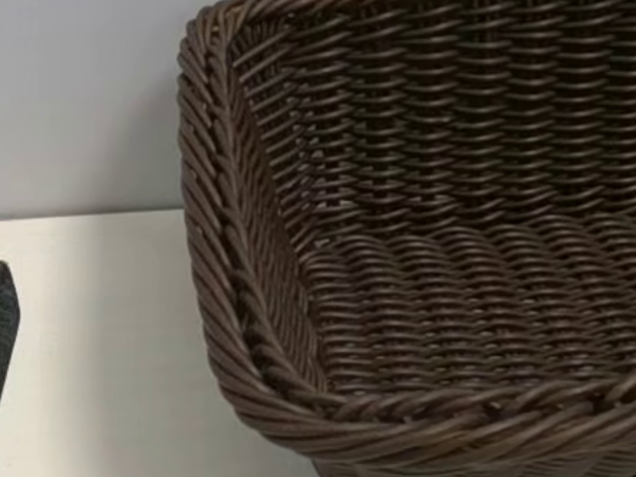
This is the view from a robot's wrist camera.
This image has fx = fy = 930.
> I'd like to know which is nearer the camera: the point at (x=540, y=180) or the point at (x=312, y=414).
the point at (x=312, y=414)
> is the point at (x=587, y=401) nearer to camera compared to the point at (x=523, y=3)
yes
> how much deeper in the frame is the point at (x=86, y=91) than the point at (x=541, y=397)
6.7in
